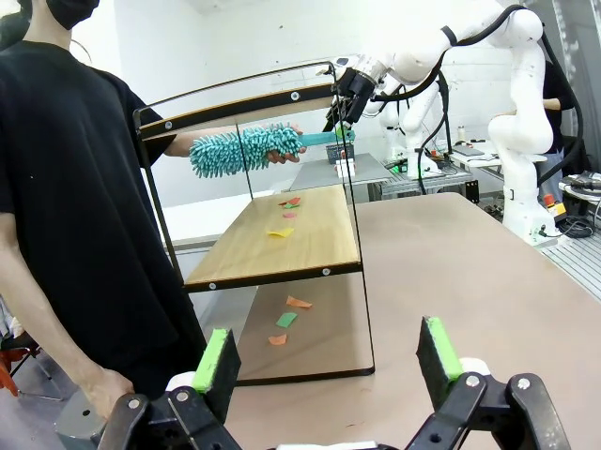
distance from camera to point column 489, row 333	415 mm
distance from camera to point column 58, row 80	422 mm
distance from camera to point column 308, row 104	318 mm
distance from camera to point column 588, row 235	849 mm
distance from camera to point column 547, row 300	440 mm
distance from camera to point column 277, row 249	417 mm
